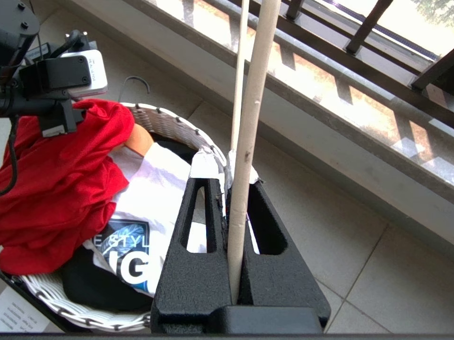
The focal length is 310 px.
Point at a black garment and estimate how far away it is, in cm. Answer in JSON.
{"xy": [95, 289], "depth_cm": 45.9}
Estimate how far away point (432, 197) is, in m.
0.597
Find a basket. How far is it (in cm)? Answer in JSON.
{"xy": [161, 122], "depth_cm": 54.2}
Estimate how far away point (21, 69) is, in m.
0.308
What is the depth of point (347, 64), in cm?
56.2
